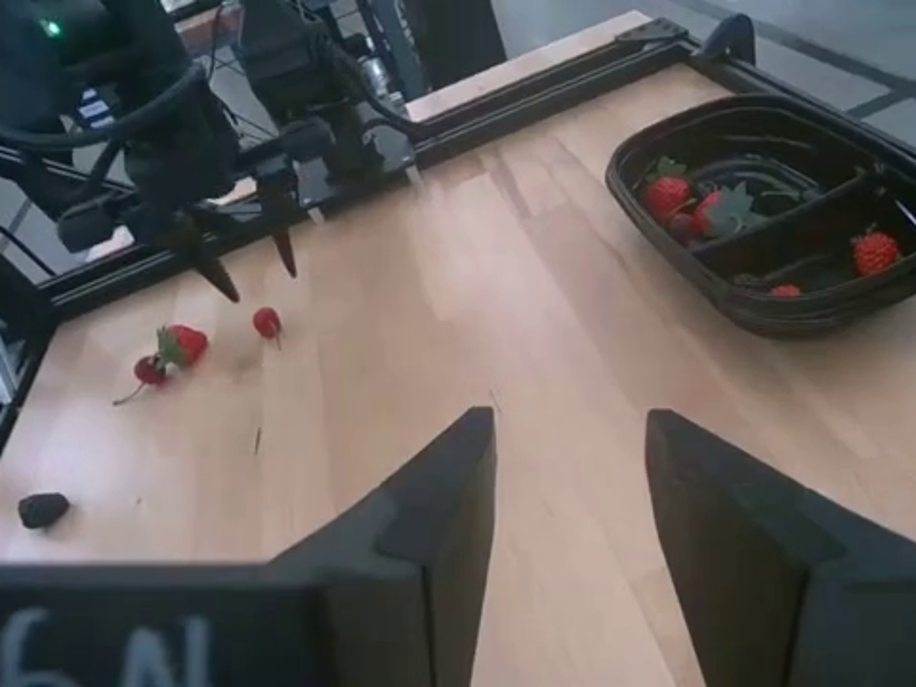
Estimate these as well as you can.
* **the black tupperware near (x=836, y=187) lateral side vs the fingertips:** right
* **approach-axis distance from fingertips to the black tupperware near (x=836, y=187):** 301 millimetres
